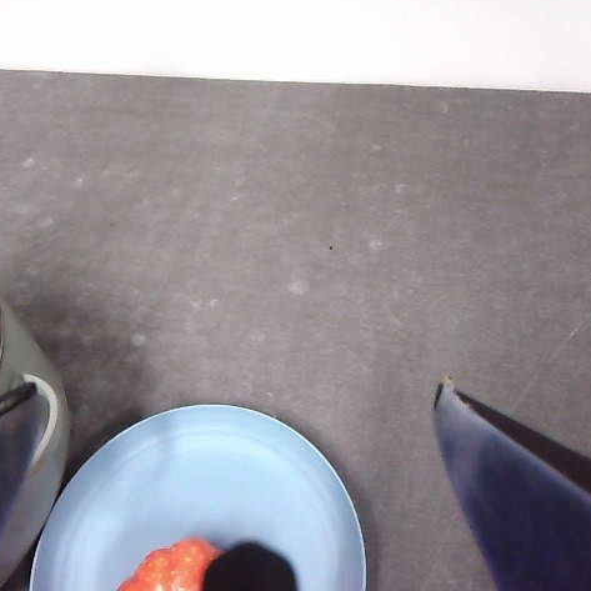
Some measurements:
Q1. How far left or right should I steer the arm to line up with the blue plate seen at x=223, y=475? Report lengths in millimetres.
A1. 11 to the left

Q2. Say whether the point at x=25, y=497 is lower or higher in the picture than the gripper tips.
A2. lower

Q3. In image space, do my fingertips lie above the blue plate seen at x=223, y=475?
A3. yes

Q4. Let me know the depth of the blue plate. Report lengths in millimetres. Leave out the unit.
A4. 392

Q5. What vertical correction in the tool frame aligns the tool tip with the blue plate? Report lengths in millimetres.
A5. 190 down

